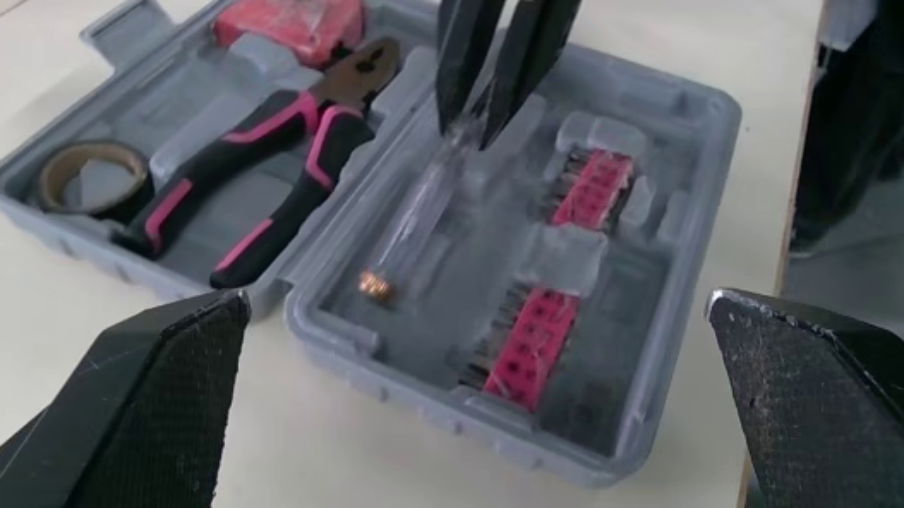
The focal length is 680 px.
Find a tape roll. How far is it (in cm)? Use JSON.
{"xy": [98, 177], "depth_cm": 25.4}
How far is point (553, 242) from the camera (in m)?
0.246
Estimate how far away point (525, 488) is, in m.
0.199
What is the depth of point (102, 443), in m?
0.060
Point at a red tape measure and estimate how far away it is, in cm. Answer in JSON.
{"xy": [278, 18], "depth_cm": 31.5}
